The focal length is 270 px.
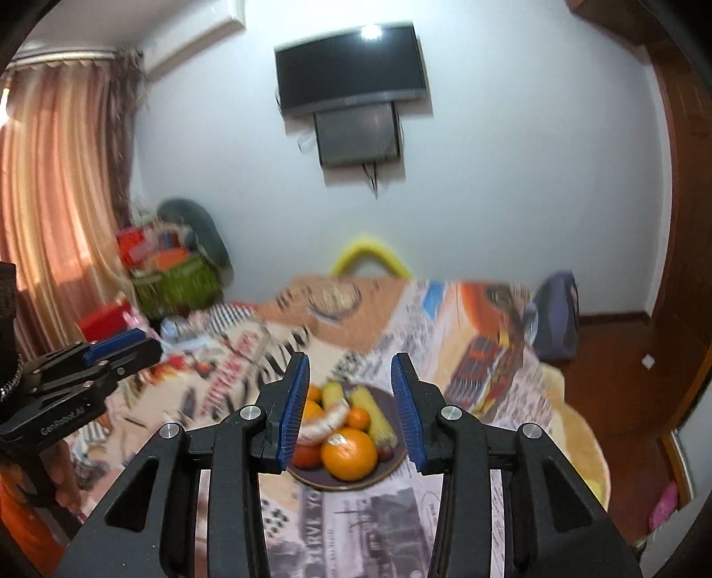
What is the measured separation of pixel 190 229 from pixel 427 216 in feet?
4.392

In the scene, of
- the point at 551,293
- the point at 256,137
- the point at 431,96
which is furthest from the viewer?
the point at 256,137

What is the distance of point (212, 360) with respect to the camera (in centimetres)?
50.2

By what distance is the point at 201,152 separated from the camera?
1.371 m

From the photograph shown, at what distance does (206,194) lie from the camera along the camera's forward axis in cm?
148.3

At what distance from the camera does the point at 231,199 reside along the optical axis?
146.8 centimetres

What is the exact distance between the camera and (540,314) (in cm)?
114.9

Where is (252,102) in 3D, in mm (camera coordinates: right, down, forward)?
(-528, -1069, 1192)

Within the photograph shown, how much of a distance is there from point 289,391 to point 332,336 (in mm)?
504

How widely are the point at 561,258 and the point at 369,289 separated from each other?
4.038 ft

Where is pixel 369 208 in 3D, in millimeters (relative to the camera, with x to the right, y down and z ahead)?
(106, -434, 1339)

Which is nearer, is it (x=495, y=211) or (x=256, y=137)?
(x=495, y=211)

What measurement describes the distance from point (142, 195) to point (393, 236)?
184.5 cm

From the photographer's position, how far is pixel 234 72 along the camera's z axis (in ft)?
3.648

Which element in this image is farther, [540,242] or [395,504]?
[540,242]

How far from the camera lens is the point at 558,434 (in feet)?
0.906

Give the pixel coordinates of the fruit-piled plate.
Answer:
(394, 413)

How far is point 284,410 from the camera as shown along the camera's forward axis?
0.263 ft
